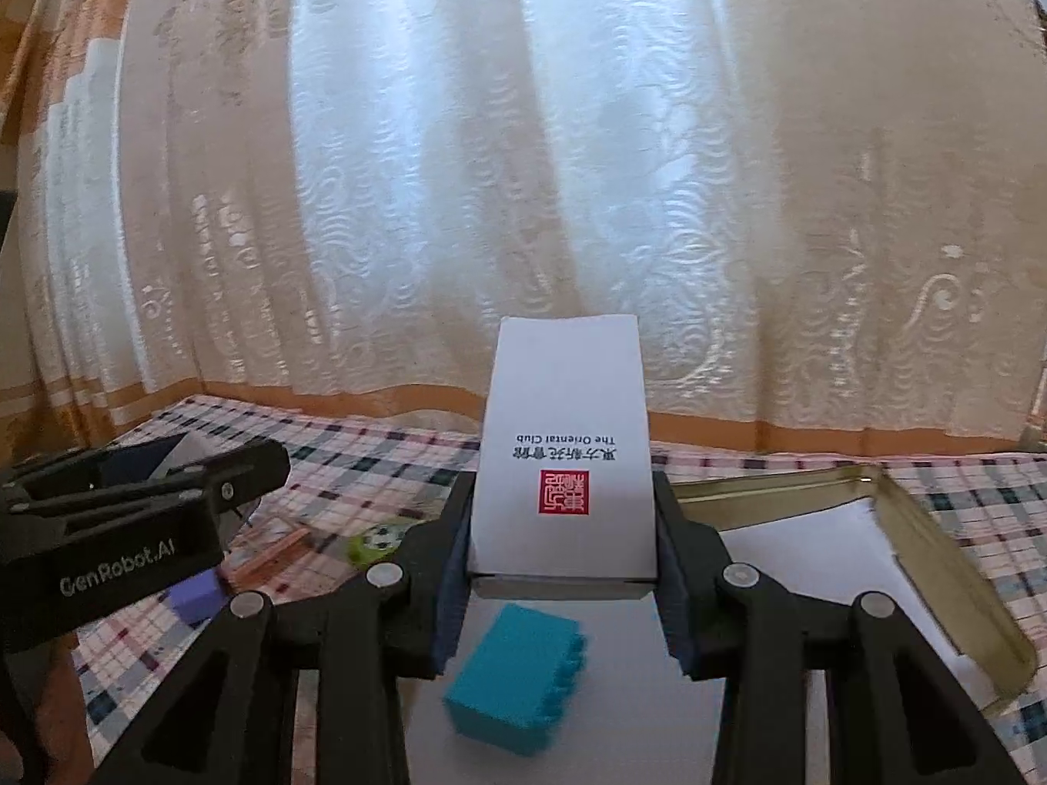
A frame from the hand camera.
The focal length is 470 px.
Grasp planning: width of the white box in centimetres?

4.0 cm, roughly.

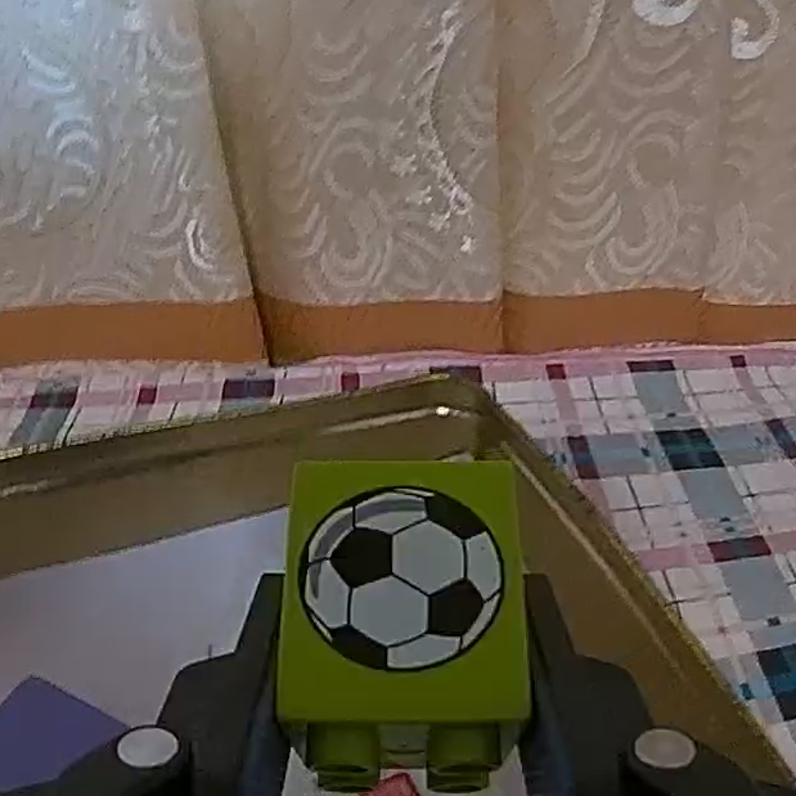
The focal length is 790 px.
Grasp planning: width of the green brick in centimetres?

3.1 cm, roughly.

